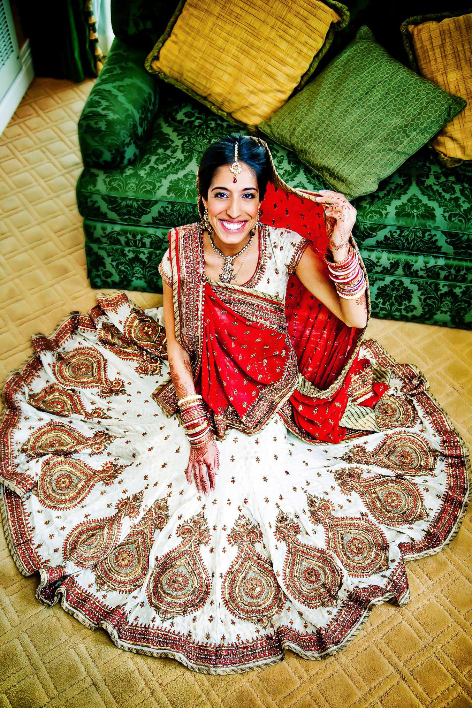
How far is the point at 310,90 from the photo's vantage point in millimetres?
2398

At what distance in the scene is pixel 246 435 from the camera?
185 centimetres

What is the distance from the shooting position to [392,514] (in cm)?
193

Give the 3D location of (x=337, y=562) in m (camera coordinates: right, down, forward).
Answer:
(0.30, 0.61, 1.80)

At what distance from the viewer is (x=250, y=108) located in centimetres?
244

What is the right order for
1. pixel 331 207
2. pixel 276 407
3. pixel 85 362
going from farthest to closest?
pixel 85 362
pixel 276 407
pixel 331 207

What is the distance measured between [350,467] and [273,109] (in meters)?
1.43

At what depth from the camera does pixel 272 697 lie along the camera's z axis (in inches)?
64.6

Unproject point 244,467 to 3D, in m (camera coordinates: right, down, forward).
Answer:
(0.03, 0.34, 1.85)

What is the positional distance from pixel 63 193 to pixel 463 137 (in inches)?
70.9

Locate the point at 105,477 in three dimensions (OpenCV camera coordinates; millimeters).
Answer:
(-418, 394, 1950)

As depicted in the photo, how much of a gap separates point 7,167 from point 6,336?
109 centimetres

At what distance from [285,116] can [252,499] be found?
58.1 inches

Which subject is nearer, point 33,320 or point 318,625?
point 318,625

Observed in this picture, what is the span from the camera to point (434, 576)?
1883 mm

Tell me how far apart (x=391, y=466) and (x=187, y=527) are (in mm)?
712

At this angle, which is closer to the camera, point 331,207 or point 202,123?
point 331,207

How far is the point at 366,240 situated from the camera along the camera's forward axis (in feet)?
7.62

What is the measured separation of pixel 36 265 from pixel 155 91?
89cm

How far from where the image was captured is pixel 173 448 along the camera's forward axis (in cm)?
191

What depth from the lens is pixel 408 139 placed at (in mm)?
2266

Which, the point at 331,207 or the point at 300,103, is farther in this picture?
the point at 300,103

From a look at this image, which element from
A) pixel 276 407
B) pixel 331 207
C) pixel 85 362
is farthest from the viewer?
pixel 85 362
